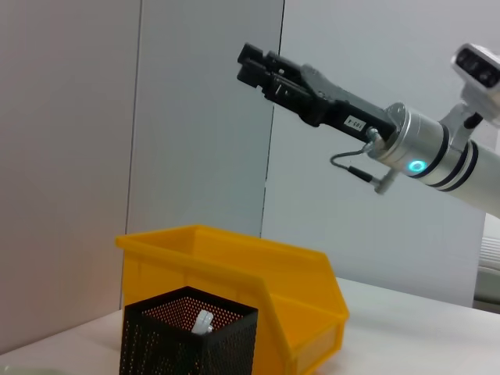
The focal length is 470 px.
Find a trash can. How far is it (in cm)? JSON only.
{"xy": [226, 342], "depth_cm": 32.9}
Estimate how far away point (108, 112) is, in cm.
57.3
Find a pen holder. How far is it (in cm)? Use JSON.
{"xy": [188, 337], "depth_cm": 31.1}
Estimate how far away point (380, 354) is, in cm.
57.6
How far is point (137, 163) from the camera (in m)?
0.63
